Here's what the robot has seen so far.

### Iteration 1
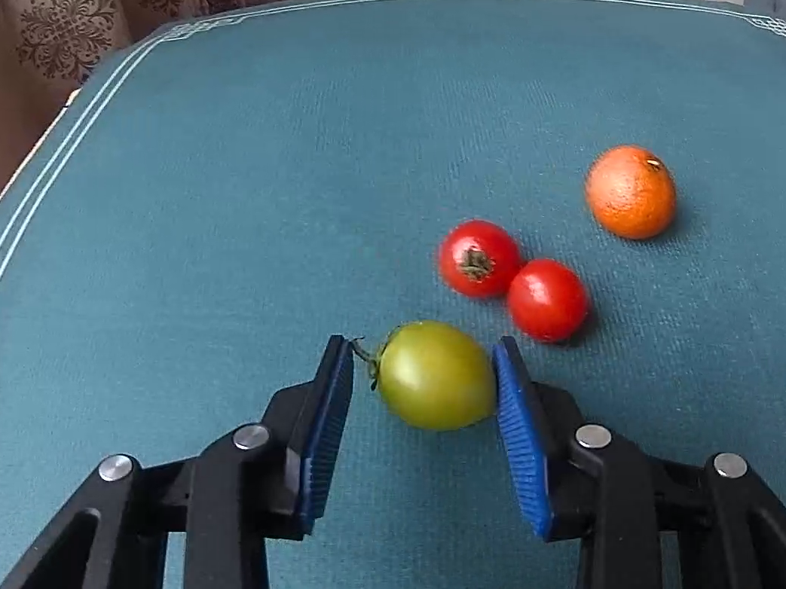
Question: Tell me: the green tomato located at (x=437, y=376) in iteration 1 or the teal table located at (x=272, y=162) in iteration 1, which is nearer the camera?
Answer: the green tomato


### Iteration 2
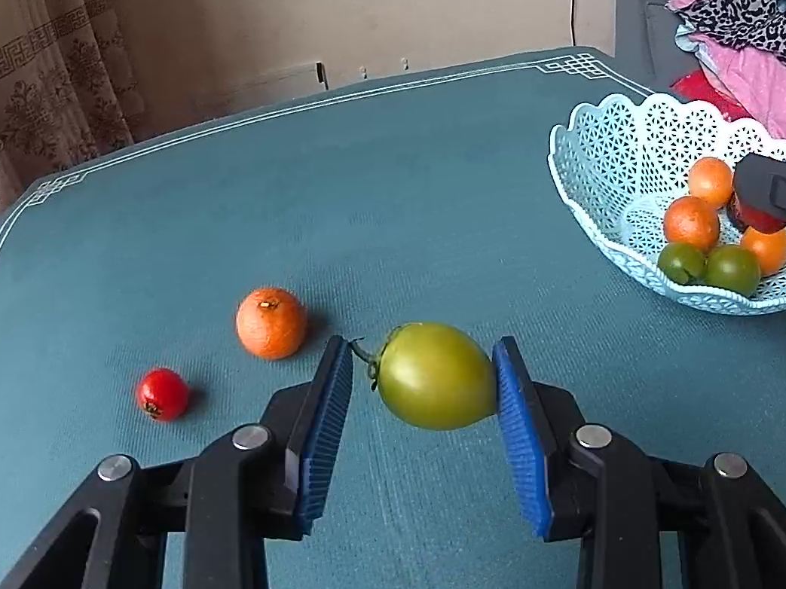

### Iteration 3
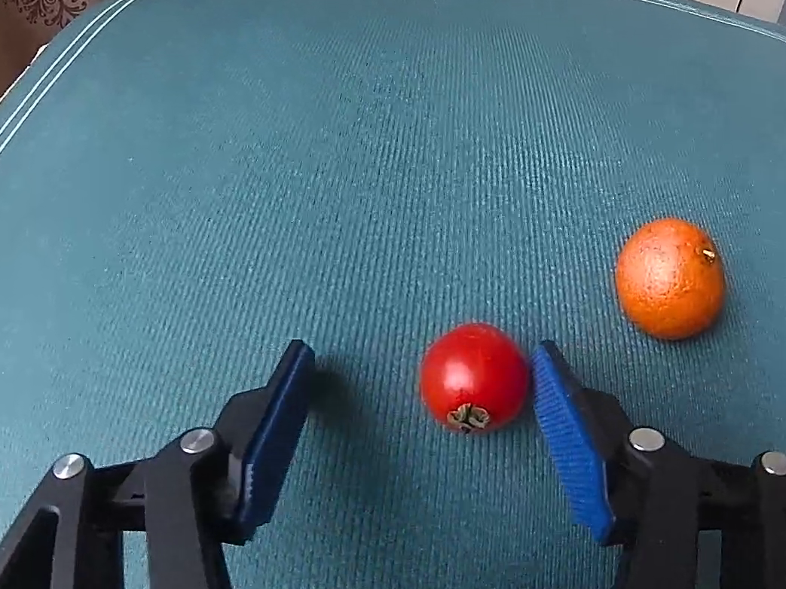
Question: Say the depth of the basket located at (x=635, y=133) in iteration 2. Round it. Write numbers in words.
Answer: thirty-three centimetres

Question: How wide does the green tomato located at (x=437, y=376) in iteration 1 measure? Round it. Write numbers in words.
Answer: three centimetres

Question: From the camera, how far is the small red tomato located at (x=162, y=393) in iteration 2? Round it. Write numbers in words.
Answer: twenty-one centimetres

